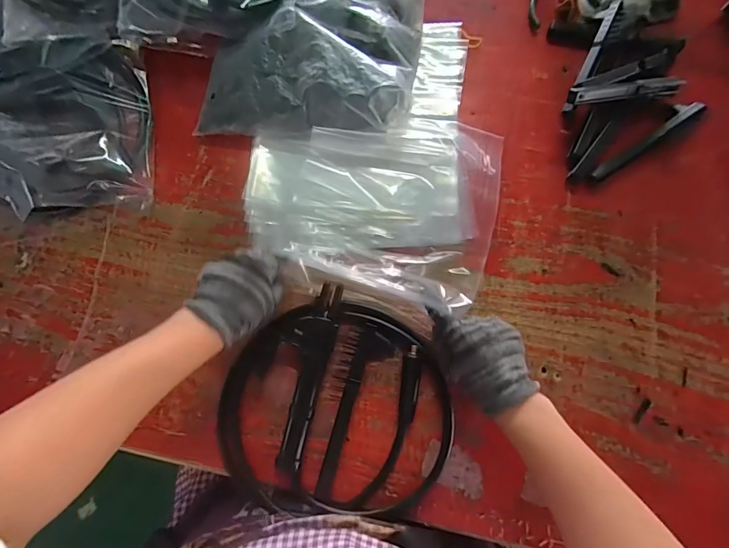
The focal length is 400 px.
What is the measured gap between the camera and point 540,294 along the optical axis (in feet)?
1.576

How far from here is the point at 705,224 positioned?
1.633ft

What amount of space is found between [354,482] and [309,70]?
1.577 ft

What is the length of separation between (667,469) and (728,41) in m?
0.606

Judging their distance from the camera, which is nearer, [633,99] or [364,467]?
[364,467]

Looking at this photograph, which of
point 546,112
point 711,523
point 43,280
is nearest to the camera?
point 711,523

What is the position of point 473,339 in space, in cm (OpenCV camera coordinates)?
(10.6, 6.4, 39.1)

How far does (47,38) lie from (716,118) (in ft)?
2.880

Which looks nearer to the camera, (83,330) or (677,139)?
(83,330)

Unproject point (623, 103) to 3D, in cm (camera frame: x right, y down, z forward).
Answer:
(34.3, -22.5, 53.2)

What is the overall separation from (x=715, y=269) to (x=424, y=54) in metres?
0.465

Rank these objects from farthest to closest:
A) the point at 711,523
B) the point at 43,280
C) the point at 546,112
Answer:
the point at 546,112, the point at 43,280, the point at 711,523

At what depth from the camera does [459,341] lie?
39.6 centimetres

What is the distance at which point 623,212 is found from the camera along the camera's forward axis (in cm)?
50.4

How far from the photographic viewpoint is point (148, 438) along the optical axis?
0.431 meters

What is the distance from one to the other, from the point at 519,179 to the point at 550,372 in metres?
0.244

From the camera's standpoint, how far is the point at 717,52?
58.0 centimetres

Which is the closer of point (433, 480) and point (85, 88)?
point (433, 480)

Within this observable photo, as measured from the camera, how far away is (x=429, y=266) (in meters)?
0.492

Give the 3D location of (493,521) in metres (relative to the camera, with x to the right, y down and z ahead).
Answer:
(0.132, 0.254, 0.412)

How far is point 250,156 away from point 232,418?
1.058 ft

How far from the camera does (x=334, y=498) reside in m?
0.411

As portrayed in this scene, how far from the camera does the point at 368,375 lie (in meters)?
0.453
